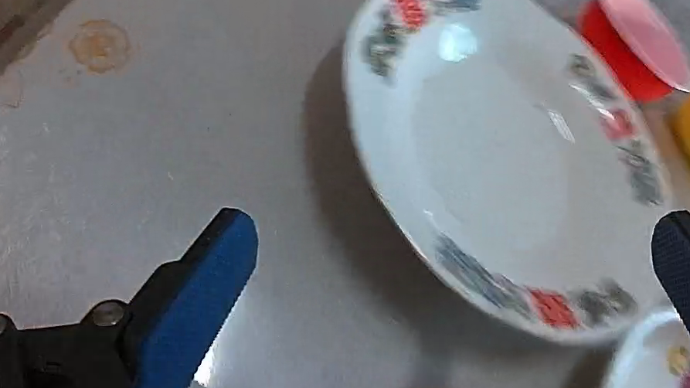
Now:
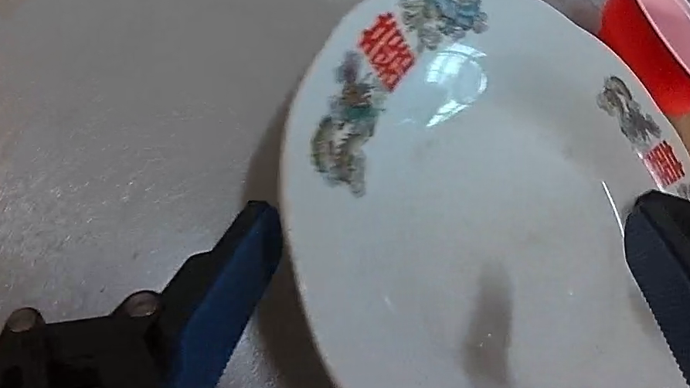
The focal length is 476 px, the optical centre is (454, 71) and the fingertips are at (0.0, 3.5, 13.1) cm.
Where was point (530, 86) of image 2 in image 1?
[514, 57]
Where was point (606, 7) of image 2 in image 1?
[584, 11]
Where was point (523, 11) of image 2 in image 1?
[509, 0]
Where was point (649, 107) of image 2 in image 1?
[609, 81]
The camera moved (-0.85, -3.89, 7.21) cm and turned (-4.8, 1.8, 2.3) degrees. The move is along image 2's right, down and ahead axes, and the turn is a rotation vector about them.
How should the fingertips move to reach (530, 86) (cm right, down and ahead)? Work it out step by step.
In image 1: (514, 57)
Lens distortion: small
Corrected for the turn = (514, 57) rotated by (4.8, -1.8, -2.3) degrees = (498, 15)
Parallax in y = 15 - 86 = -71 px
Pixels from centre = 15 - 71 = -56 px
Depth = (focal length * move down - pixels from centre * move ahead) / parallax = (476 * (-3.89) - (-56) * 7.21) / (-71) = (-1851.64 - (-403.76)) / (-71) = -1447.88 / (-71) = 20.4 cm
Right of the camera = (x - centre x) * depth / focal length = (530 - 454) * 20.4 / 476 = 3.3 cm
Down from the camera = (y - centre y) * depth / focal length = (86 - 71) * 20.4 / 476 = 0.6 cm
Offset = (right, down, depth) - fingertips = (3.3, 0.6, 20.4) - (0.0, 3.5, 13.1) = (3.3, -2.9, 7.3) cm
Is that point where the fingertips would close? no
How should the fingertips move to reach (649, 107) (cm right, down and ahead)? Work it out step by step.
In image 1: (609, 81)
Lens distortion: small
Corrected for the turn = (609, 81) rotated by (4.8, -1.8, -2.3) degrees = (592, 35)
Parallax in y = 35 - 107 = -72 px
Pixels from centre = 35 - 71 = -36 px
Depth = (focal length * move down - pixels from centre * move ahead) / parallax = (476 * (-3.89) - (-36) * 7.21) / (-72) = (-1851.64 - (-259.56)) / (-72) = -1592.08 / (-72) = 22.1 cm
Right of the camera: about 9.7 cm
Down from the camera: about 1.8 cm
Offset = (right, down, depth) - fingertips = (9.7, 1.8, 22.1) - (0.0, 3.5, 13.1) = (9.7, -1.7, 9.0) cm
Is that point where the fingertips would close? no
